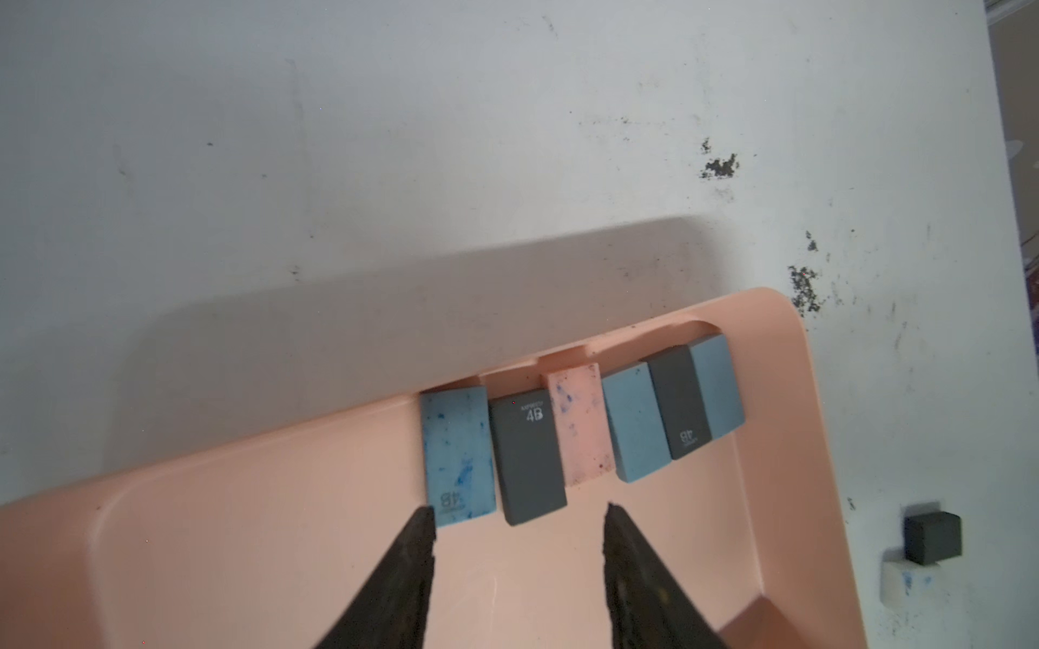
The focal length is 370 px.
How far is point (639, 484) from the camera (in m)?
0.17
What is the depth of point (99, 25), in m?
0.12
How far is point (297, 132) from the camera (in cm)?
13.3
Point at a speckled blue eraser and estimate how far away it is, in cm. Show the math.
Location: (456, 429)
Endpoints: (425, 459), (491, 454)
Size in the image = √((491 − 425)² + (459 − 454)²) = 66 px
Physical size ≈ 2.4 cm
Distance = focal length × physical size / size in the image = 370 × 2.4 / 66 = 13.5 cm
